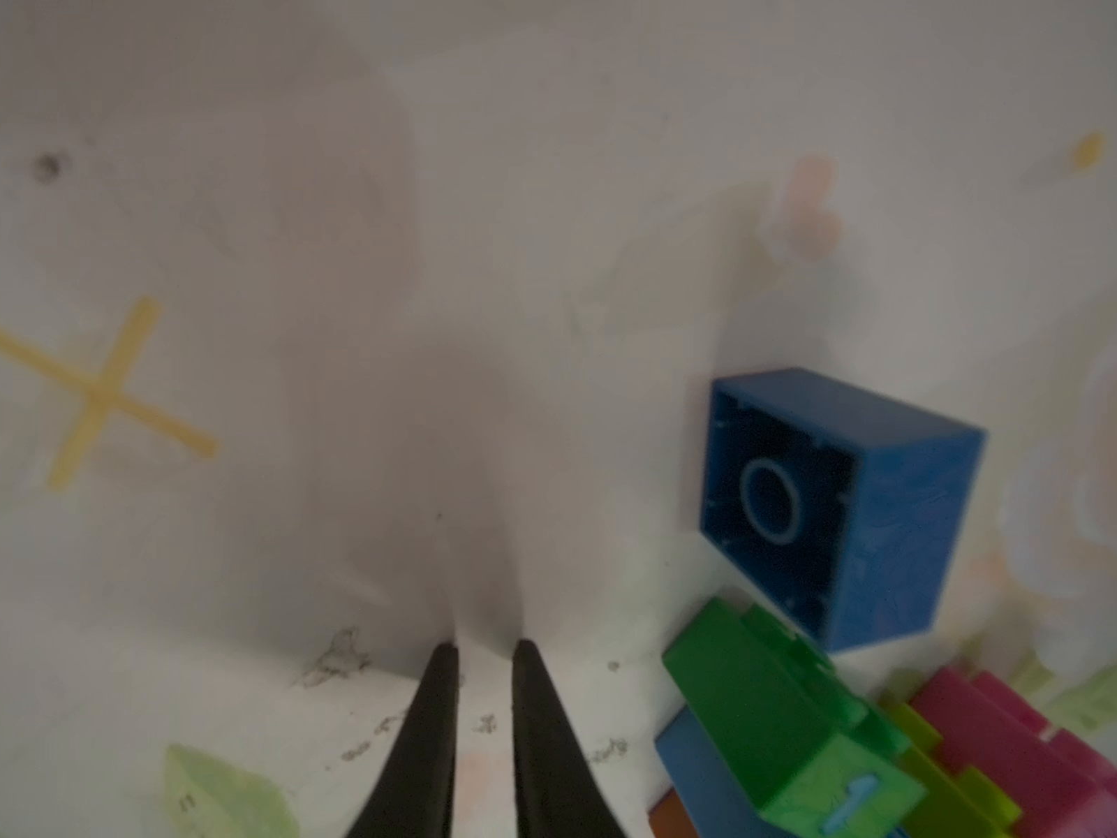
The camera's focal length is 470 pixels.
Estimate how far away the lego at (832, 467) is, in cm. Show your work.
Real size ≈ 3.9 cm
Edge pixels: (790, 617), (856, 387)
Size in pixels = √((856 − 790)² + (617 − 387)²) = 239 px
Depth = focal length × real size / size in pixels = 470 × 3.9 / 239 = 7.7 cm
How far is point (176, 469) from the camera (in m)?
0.076
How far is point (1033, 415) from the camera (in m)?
0.107
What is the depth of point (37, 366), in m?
0.068
